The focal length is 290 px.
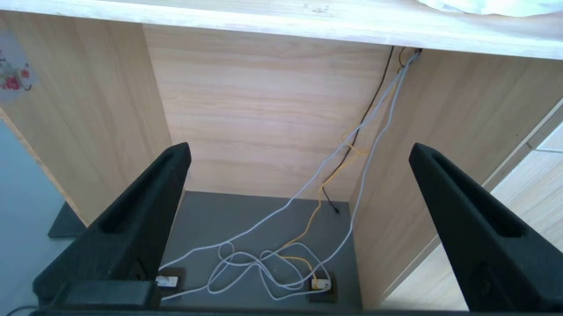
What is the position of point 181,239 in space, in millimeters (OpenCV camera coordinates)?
(-396, 299, 1171)

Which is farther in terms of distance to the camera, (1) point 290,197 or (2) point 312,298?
(1) point 290,197

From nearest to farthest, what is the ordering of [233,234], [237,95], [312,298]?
[237,95] < [312,298] < [233,234]

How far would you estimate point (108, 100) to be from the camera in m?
0.683

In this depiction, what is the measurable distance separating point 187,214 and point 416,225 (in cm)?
88.6

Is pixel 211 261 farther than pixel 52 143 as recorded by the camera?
Yes

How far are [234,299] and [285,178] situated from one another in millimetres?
496

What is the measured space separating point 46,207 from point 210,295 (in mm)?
771

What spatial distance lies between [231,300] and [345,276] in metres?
0.428

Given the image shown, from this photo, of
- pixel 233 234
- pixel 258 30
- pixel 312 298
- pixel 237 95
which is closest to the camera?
pixel 258 30

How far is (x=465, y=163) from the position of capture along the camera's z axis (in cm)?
57.1

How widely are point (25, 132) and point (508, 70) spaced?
787mm

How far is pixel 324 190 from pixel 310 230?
0.176m

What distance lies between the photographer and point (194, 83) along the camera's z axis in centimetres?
93.6

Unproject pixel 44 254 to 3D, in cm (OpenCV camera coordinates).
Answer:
(-87.3, 33.6, 109.2)

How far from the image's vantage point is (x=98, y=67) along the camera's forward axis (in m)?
0.638

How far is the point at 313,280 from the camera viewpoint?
109.8 centimetres

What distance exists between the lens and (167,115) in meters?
1.031

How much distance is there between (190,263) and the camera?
1.118m

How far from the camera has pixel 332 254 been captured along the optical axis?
3.560 ft

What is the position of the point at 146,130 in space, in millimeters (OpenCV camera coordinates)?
(-405, -99, 885)

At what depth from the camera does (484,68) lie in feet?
1.794

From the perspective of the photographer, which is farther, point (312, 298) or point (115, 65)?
point (312, 298)
